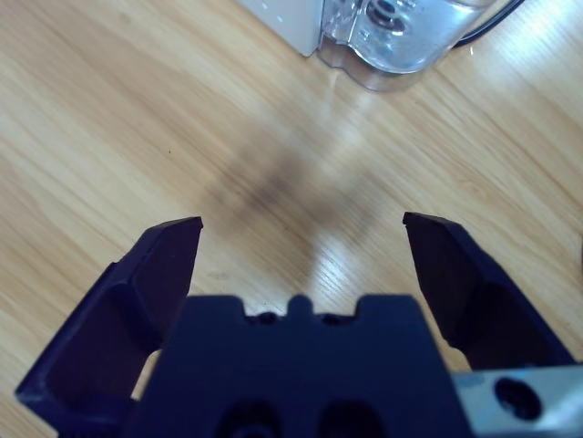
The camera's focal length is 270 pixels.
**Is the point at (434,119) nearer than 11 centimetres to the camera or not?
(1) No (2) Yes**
1

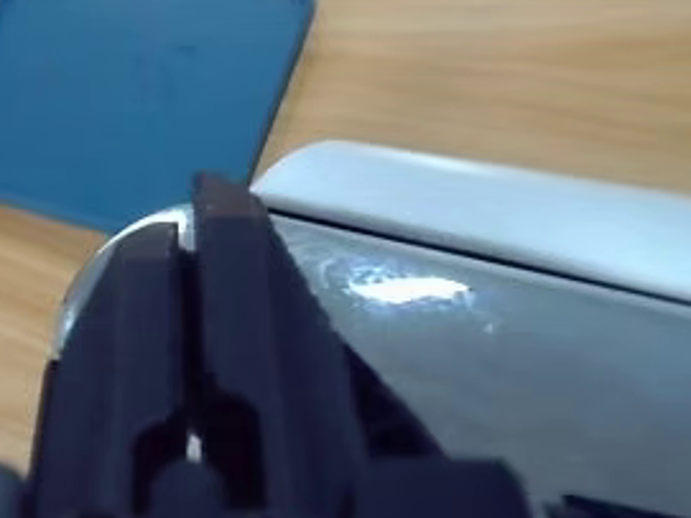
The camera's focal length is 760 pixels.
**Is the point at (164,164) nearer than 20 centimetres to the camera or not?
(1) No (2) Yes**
1

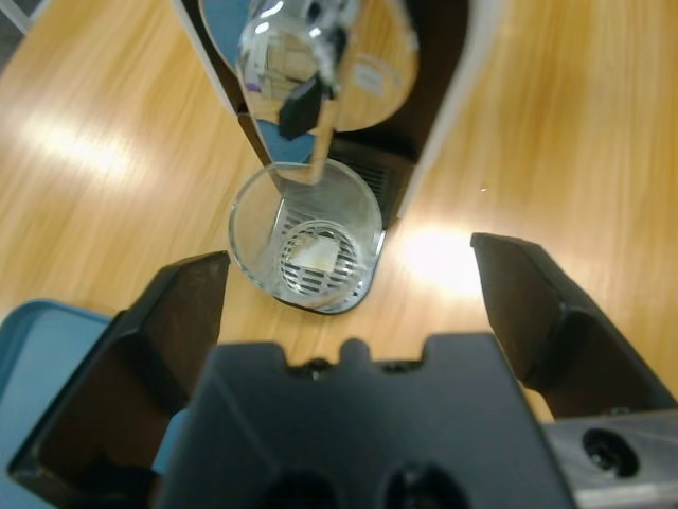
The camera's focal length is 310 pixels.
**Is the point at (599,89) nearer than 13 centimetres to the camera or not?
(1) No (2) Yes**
1

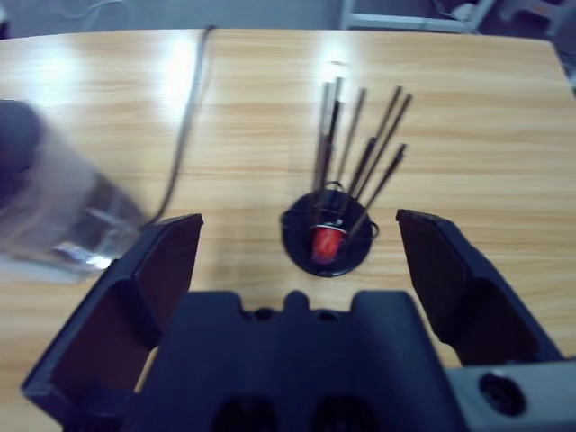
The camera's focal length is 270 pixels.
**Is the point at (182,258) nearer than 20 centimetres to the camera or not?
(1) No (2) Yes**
2

